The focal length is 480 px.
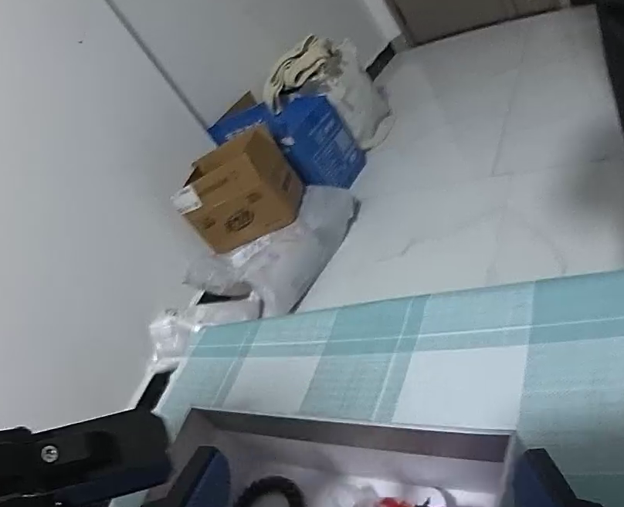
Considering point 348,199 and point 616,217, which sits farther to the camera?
point 348,199

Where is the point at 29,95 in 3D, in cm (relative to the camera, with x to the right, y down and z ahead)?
(-69.6, -41.0, 97.8)

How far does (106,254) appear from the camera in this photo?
111.9cm

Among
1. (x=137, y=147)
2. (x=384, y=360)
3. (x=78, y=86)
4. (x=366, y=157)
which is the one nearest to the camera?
(x=384, y=360)

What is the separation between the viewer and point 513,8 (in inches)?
77.61

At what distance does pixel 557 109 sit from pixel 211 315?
1.097 metres

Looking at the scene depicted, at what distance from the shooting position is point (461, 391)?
0.233 meters

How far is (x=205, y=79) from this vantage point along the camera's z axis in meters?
1.419

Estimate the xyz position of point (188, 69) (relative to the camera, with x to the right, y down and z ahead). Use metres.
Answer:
(-0.389, -0.574, 1.369)

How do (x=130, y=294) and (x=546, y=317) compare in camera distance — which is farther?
(x=130, y=294)

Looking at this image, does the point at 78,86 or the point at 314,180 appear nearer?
the point at 78,86

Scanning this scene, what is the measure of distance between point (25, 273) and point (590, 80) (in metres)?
1.625

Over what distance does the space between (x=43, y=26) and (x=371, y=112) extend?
1.092 m

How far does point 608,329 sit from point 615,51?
222mm

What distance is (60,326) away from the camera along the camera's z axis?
3.292ft

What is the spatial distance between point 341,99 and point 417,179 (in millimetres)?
395

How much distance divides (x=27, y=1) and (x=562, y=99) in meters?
1.506

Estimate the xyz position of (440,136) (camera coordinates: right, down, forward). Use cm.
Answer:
(38.6, -37.2, 141.2)

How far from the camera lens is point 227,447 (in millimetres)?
260

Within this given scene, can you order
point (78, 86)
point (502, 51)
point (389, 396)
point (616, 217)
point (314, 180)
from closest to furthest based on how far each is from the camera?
point (389, 396)
point (616, 217)
point (78, 86)
point (314, 180)
point (502, 51)

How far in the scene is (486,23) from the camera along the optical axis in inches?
82.47

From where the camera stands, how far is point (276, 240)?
3.839 feet

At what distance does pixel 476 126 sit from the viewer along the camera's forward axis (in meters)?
1.345
